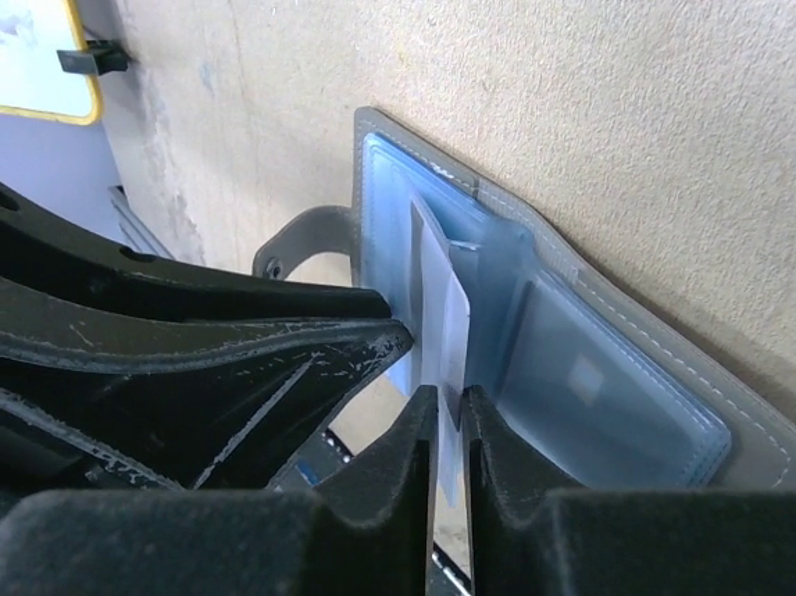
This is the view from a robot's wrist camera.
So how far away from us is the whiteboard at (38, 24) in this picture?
35.6 cm.
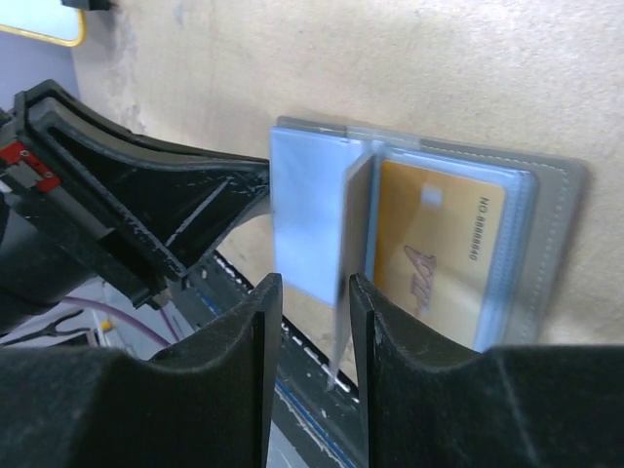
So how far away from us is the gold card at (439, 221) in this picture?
15.7 cm.
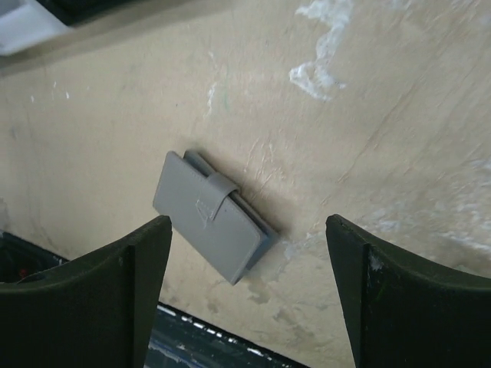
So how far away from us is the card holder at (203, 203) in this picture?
23.7 cm.
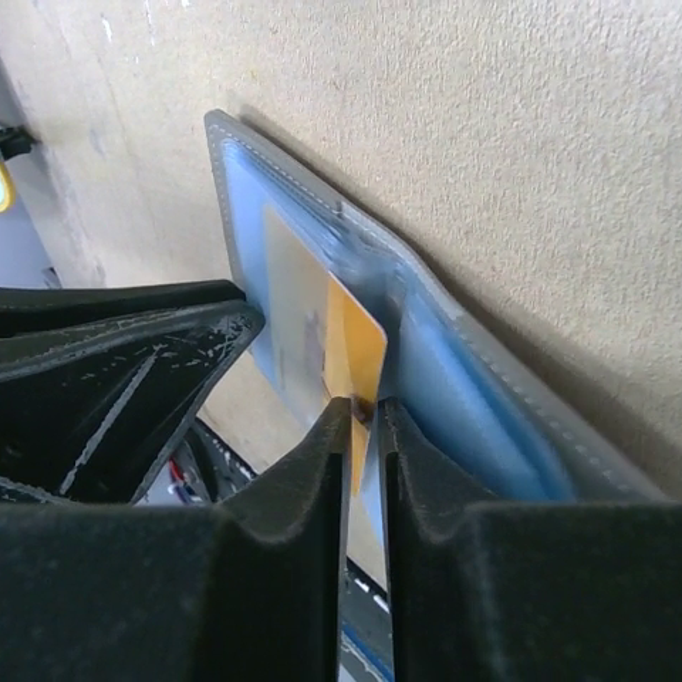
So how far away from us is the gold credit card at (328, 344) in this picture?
15.6 cm.
